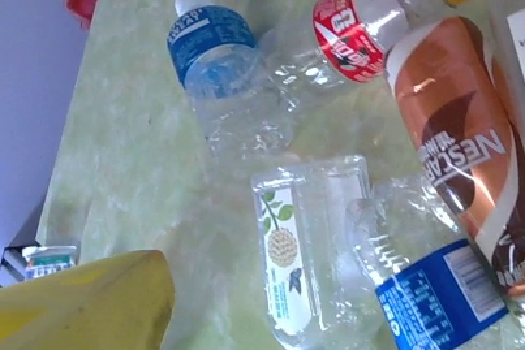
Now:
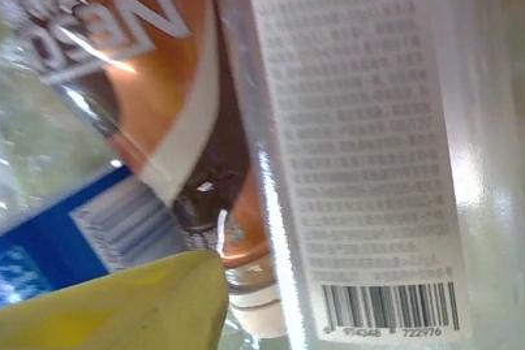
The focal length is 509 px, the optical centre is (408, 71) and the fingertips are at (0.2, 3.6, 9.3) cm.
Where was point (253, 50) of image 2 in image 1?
out of view
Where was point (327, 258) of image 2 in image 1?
out of view
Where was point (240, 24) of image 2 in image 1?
out of view
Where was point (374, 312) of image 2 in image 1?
out of view
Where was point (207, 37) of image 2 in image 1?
[512, 153]
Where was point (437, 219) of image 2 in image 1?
out of view
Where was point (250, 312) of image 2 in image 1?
out of view
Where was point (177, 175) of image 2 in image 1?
[496, 235]
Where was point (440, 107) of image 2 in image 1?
out of view
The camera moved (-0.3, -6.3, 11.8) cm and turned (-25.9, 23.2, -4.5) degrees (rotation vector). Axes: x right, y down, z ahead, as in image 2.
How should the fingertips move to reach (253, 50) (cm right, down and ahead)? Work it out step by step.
Same point in image 1: out of view, so can't triangulate
Depth ≈ 9.7 cm
Right of the camera = (x − centre x) × depth ÷ focal length = (253 − 408) × 9.7 ÷ 509 = -3.0 cm
Down from the camera = (y − centre y) × depth ÷ focal length = (50 − 71) × 9.7 ÷ 509 = -0.4 cm
Offset = (right, down, depth) − fingertips = (-3.0, -0.4, 9.7) − (0.2, 3.6, 9.3) = (-3.2, -4.0, 0.4) cm
Would closing now pinch that exact spot? no
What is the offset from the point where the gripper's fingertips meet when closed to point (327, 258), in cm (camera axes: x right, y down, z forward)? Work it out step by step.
Same point in image 1: out of view, so can't triangulate
Depth ≈ 10.1 cm
Right of the camera = (x − centre x) × depth ÷ focal length = (327 − 408) × 10.1 ÷ 509 = -1.6 cm
Down from the camera = (y − centre y) × depth ÷ focal length = (258 − 71) × 10.1 ÷ 509 = 3.7 cm
Offset = (right, down, depth) − fingertips = (-1.6, 3.7, 10.1) − (0.2, 3.6, 9.3) = (-1.8, 0.1, 0.8) cm
Would closing now pinch that exact spot? maybe
